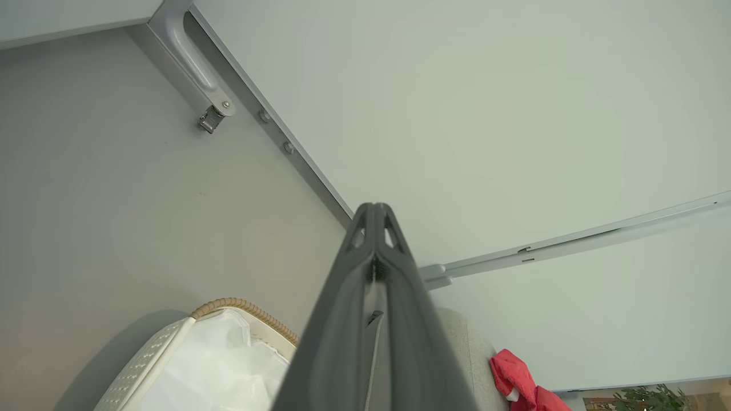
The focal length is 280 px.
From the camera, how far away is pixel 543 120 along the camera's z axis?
1.877ft

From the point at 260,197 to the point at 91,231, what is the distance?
0.310 m

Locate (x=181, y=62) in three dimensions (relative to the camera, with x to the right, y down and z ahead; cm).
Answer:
(-33.3, -24.2, 49.3)

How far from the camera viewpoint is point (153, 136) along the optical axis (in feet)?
1.589

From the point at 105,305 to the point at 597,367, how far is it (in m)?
1.577

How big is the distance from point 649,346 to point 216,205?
58.07 inches

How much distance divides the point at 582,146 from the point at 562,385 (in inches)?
46.97

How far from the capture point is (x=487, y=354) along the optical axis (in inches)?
23.44

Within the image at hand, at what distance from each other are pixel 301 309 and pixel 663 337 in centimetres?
123.4

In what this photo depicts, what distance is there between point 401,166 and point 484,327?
0.759 metres

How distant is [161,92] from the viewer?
522mm

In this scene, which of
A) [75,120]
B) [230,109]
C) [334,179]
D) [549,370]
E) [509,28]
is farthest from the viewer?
[549,370]

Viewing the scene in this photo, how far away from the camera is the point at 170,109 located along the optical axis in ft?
1.727

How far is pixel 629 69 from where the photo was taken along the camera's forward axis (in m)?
0.479

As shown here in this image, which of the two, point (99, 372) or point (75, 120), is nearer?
point (99, 372)

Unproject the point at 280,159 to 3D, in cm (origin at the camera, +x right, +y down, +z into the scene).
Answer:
(-22.7, -9.8, 74.5)

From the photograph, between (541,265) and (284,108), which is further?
(541,265)

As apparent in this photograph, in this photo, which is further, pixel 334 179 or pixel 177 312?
pixel 334 179

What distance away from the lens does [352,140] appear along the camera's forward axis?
0.679 meters

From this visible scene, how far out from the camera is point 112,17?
395mm

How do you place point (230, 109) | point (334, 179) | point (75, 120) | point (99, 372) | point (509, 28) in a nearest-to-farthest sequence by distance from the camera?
point (99, 372)
point (75, 120)
point (509, 28)
point (230, 109)
point (334, 179)

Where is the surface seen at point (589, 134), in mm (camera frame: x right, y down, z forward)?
(465, -129, 568)

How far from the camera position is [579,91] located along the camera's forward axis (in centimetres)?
52.2
